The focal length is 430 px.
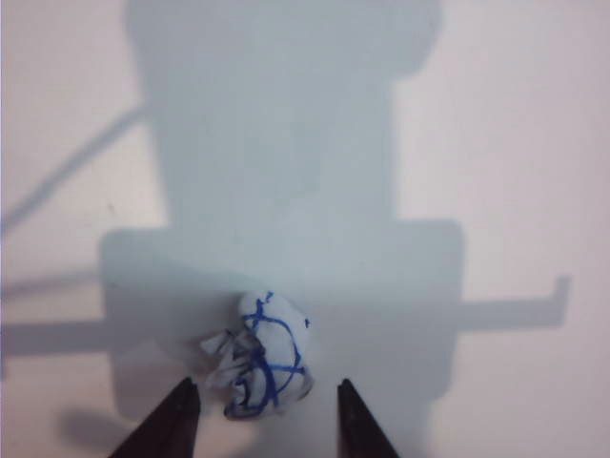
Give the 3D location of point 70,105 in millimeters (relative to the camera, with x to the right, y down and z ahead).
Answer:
(-66, -34, 120)

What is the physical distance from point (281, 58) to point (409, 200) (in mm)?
58

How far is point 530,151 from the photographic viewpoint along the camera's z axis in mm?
138

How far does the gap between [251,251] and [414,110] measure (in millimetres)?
66

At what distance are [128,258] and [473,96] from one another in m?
0.116

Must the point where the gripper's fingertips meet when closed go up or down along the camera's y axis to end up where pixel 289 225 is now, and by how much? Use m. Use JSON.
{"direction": "up", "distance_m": 0.038}

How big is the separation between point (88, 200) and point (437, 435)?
0.144 meters

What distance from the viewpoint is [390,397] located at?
0.155 meters

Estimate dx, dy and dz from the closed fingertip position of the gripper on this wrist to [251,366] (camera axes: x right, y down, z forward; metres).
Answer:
(-0.007, 0.001, 0.022)

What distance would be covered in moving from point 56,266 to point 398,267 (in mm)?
106

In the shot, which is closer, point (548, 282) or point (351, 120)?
point (351, 120)

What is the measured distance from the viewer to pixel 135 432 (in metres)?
0.078

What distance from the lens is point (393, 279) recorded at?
144mm

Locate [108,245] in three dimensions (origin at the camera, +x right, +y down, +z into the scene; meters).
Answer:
(-0.061, 0.005, 0.131)

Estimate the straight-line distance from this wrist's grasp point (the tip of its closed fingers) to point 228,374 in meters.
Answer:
0.027

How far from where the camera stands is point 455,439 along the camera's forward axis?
16.2cm

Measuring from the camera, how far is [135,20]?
0.383ft

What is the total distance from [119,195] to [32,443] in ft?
0.298

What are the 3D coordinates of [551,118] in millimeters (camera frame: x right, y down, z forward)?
(75, -34, 137)

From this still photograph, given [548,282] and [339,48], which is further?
[548,282]

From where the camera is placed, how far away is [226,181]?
13.0cm

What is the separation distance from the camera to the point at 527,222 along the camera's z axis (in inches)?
5.68

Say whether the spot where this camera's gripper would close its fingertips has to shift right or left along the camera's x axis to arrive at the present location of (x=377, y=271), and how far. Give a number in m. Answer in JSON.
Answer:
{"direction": "right", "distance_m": 0.031}

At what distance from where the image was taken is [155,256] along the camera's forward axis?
133 mm
